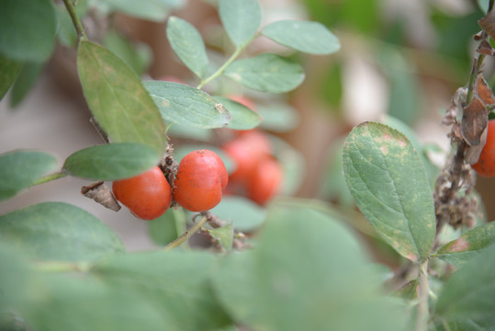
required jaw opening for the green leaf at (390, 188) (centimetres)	1.4
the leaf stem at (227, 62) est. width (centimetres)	0.1
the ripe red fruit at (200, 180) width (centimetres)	1.2
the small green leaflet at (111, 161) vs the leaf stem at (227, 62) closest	small green leaflet
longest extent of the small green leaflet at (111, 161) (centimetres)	1.6
